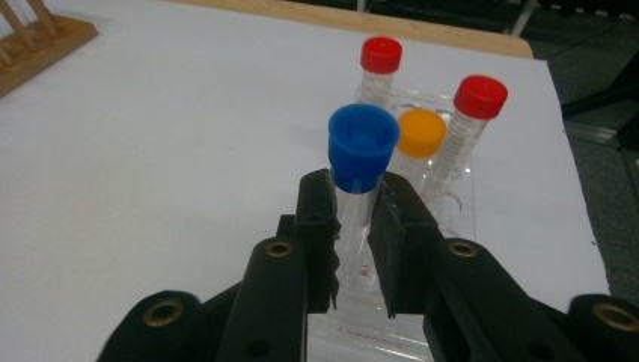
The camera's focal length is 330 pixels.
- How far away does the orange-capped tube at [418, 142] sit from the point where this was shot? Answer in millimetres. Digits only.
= 136
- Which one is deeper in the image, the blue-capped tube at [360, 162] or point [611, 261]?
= point [611, 261]
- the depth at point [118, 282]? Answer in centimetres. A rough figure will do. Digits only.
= 22
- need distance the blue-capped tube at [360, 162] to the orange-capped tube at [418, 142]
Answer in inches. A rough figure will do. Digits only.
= 3
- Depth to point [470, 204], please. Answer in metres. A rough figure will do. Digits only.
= 0.26
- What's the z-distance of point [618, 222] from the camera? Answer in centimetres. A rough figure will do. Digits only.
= 100
